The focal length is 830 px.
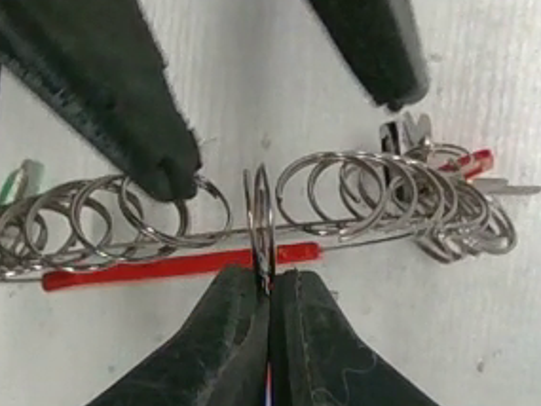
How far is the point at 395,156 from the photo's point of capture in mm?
248

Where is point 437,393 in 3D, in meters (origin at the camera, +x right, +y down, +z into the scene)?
(0.055, 0.062, 0.270)

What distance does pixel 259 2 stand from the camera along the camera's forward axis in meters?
0.275

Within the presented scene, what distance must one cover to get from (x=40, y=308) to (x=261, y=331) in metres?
0.183

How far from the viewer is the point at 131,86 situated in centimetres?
10.9

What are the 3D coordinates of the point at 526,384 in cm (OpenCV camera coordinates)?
(8.3, 5.9, 26.7)

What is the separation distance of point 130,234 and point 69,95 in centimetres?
18.2

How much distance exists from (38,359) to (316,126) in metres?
0.123

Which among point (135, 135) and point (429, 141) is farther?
point (429, 141)

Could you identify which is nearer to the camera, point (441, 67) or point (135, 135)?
point (135, 135)

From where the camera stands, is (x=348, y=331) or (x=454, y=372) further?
(x=454, y=372)

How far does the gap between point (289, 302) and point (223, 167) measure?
161mm

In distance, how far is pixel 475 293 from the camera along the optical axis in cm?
26.9

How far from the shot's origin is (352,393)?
3.44 inches

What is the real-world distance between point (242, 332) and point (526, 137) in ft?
0.601

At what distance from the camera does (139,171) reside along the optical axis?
10.8 centimetres

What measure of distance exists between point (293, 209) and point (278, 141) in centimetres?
2.3

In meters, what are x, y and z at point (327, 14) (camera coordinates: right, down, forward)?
(0.007, -0.022, 0.094)

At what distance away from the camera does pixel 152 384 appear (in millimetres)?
90

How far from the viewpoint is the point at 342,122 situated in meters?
0.273

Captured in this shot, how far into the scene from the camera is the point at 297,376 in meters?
0.093
